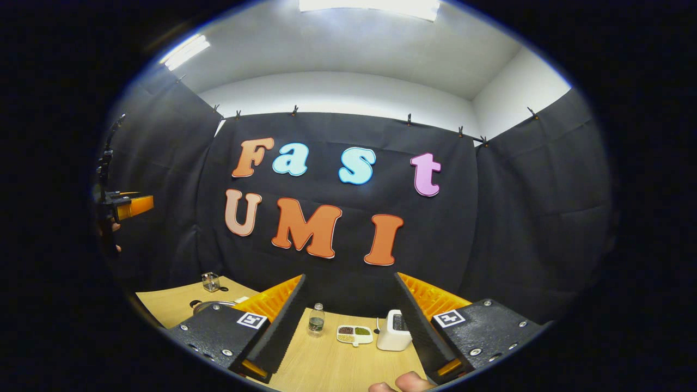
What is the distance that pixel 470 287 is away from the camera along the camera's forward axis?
0.681 meters

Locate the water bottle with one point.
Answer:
(315, 318)

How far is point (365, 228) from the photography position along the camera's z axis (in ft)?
2.787

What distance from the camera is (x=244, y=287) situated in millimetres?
766

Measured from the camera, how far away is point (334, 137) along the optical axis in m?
0.936

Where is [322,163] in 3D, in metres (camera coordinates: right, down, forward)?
(-0.147, -0.227, 0.914)

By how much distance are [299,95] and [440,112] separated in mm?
1797

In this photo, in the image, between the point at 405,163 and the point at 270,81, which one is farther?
the point at 270,81

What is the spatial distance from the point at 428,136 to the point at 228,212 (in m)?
1.336

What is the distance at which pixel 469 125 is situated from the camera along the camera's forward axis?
1.717 metres

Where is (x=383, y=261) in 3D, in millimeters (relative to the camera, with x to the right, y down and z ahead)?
(170, 351, 818)

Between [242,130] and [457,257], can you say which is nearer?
[457,257]

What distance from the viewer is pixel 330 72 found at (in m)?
1.831

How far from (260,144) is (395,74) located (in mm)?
2185

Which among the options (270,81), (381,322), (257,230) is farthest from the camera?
(270,81)

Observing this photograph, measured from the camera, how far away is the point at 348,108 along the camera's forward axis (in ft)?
5.761

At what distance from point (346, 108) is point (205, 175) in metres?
1.642

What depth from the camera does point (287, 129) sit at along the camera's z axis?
95.6cm
